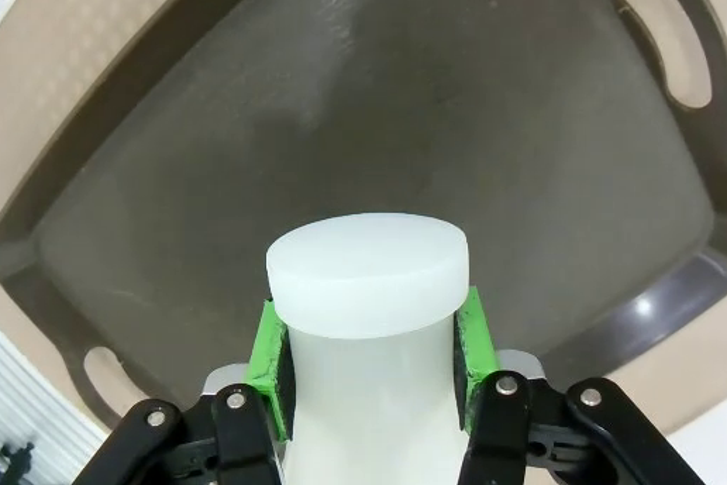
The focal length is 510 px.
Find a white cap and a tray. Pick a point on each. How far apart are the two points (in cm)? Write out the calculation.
White cap: at (362, 275), depth ≈ 10.9 cm
Tray: at (410, 41), depth ≈ 22.1 cm
Gap across the image ≈ 9.2 cm
Depth gap = 22.1 - 10.9 = 11.2 cm
Straight-line distance = √(gap across the image² + depth gap²) = √(9.2² + 11.2²) = 14.5 cm
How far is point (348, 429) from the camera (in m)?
0.12
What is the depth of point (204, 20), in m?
0.22
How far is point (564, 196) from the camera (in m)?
0.24
